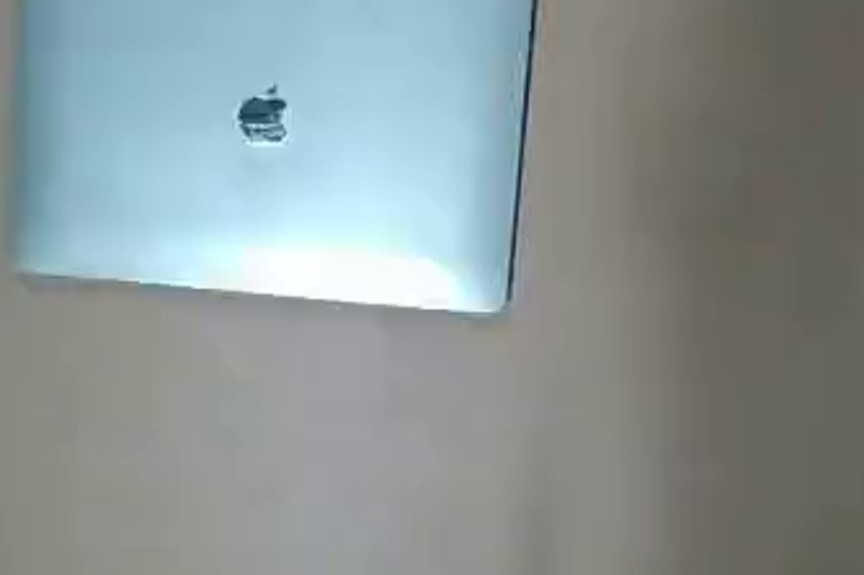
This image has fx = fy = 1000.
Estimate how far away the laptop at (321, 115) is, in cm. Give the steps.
Real size ≈ 30.5 cm
Edge pixels: (16, 89), (522, 133)
Size in the image = √((522 - 16)² + (133 - 89)²) = 508 px
Distance from the camera = focal length · real size / size in the image = 1000 · 30.5 / 508 = 60.0 cm
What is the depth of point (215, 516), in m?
0.627
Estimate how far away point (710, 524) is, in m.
0.621
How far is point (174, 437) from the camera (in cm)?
62.2
